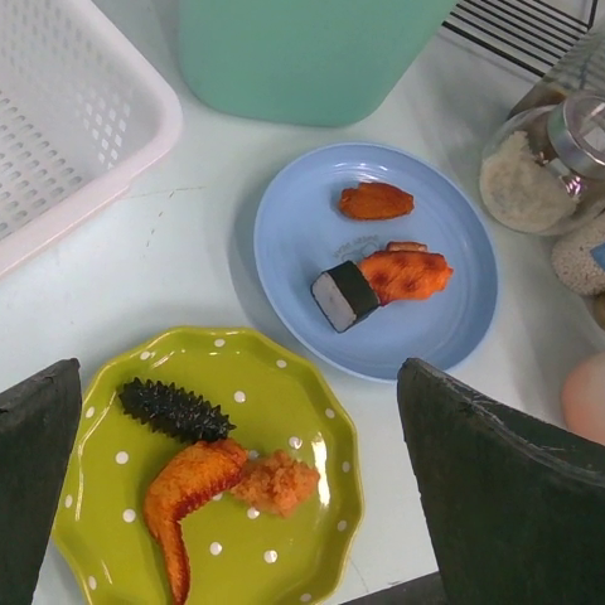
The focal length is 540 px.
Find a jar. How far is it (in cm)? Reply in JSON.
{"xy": [561, 150], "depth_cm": 39.3}
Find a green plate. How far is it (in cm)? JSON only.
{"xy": [279, 560], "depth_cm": 33.8}
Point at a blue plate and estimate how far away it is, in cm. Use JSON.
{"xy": [435, 328], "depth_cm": 42.0}
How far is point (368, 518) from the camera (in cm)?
36.8
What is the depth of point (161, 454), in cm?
34.3
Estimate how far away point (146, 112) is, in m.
0.33
